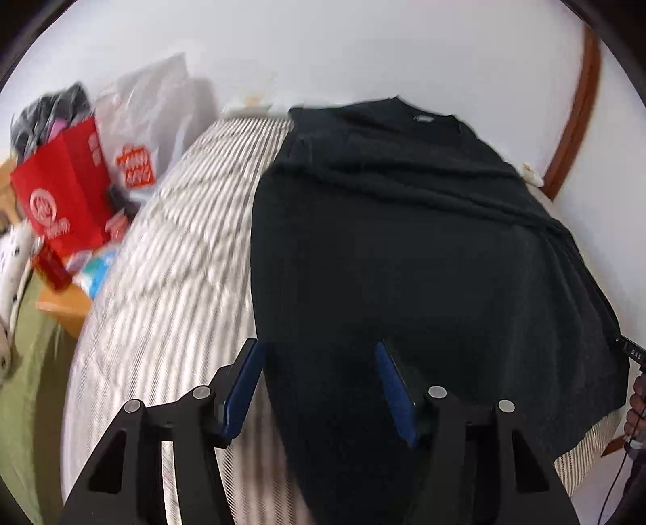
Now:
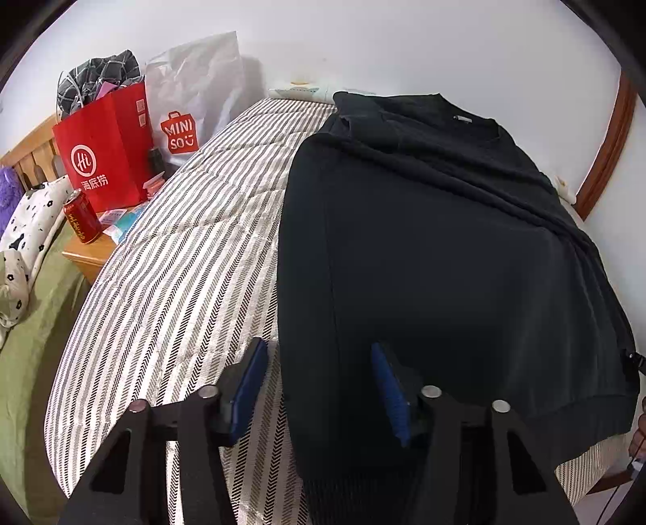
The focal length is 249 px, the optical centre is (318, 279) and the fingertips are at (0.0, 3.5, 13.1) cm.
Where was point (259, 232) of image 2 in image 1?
[230, 289]
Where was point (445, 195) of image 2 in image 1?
[416, 208]
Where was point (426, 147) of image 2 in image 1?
[390, 162]
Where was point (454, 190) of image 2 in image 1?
[424, 201]
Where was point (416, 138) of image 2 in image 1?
[379, 153]
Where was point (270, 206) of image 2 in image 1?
[237, 257]
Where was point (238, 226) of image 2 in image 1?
[208, 284]
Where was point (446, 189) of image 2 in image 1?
[416, 202]
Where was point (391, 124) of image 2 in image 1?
[351, 142]
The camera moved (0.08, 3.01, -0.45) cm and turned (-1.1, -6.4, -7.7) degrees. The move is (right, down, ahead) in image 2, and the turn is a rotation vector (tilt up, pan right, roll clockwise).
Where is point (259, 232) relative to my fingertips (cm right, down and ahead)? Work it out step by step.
In image 1: (230, 289)
Lens distortion: small
Without the rotation = (230, 289) rotated by (1.1, 6.4, 7.7) degrees = (260, 274)
Disparity in y = 274 - 232 = 42 px
Pixels from centre = 274 - 279 = -5 px
Depth = (focal length * move down - pixels from centre * move ahead) / disparity = (249 * 3.01 - (-5) * (-0.45)) / 42 = (749.49 - 2.25) / 42 = 747.24 / 42 = 17.8 cm
Right of the camera ~ -4.4 cm
Down from the camera ~ -3.5 cm
From the fingertips = (right, down, depth) - fingertips = (-4.4, -3.5, 17.8) - (0.0, 3.5, 13.1) = (-4.4, -7.0, 4.7) cm
Between the fingers? no
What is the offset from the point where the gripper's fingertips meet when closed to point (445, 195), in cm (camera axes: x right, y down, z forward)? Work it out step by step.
In image 1: (416, 208)
Lens distortion: too large to triangulate
Estimated depth ~ 21.9 cm
Right of the camera ~ 12.9 cm
Down from the camera ~ -8.6 cm
From the fingertips = (right, down, depth) - fingertips = (12.9, -8.6, 21.9) - (0.0, 3.5, 13.1) = (12.9, -12.1, 8.8) cm
Between the fingers? no
